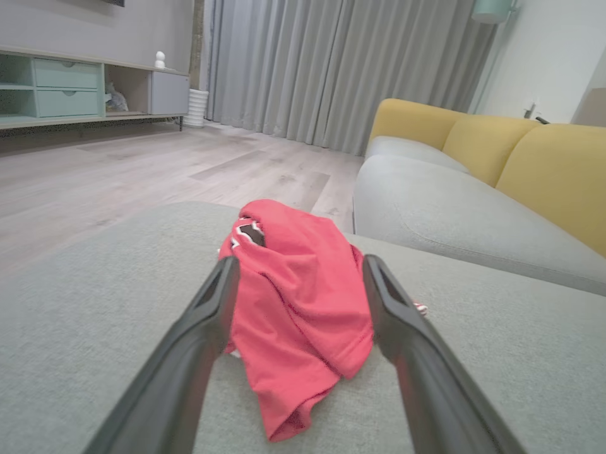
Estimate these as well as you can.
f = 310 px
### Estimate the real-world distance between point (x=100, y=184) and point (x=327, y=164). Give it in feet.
6.1 feet.

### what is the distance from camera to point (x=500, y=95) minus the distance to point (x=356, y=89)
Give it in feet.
-3.0 feet.

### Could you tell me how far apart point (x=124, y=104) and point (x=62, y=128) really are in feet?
1.5 feet.

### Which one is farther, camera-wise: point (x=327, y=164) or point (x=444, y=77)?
Point (x=444, y=77).

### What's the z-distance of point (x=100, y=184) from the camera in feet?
4.6 feet.

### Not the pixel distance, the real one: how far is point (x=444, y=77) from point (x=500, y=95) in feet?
2.9 feet.

